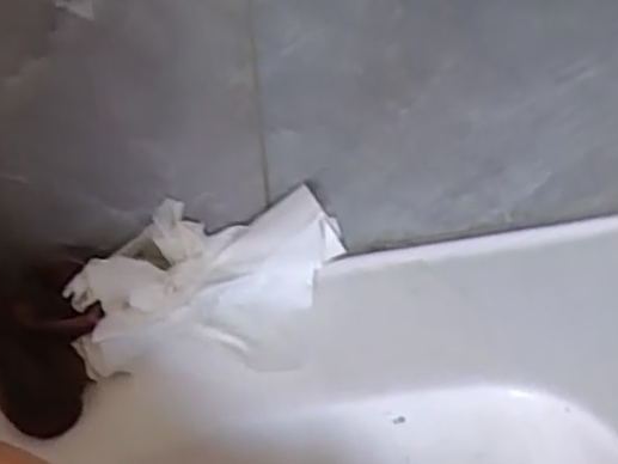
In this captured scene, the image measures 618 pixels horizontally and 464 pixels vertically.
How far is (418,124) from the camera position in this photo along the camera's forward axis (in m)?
0.475

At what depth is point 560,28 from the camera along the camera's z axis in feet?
1.468

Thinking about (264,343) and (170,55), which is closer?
(170,55)

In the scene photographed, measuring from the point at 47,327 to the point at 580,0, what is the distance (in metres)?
0.353

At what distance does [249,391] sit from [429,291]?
0.138 metres

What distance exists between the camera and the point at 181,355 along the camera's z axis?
0.452 meters

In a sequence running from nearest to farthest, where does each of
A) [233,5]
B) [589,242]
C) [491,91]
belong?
[233,5] → [491,91] → [589,242]

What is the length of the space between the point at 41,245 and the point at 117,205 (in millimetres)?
55

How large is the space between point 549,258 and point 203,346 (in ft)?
0.771

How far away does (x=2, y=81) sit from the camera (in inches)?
15.88

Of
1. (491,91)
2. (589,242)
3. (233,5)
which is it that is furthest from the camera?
(589,242)

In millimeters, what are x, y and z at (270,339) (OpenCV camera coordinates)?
(-24, 66, 477)

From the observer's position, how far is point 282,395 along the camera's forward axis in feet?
1.449

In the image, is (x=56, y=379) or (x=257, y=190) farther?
(x=257, y=190)

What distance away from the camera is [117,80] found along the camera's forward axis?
1.396 feet

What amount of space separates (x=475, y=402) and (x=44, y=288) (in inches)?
10.25

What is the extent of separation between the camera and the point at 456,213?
1.709 ft

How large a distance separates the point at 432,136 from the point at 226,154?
128 mm

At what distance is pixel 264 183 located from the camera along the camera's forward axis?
18.89 inches

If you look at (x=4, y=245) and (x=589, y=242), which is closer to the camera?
(x=4, y=245)

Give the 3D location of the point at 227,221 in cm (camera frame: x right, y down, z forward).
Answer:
(-5.1, -0.6, 48.7)

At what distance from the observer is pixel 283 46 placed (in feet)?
1.384

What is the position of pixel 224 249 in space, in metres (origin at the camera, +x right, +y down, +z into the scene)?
(-0.051, 0.011, 0.466)
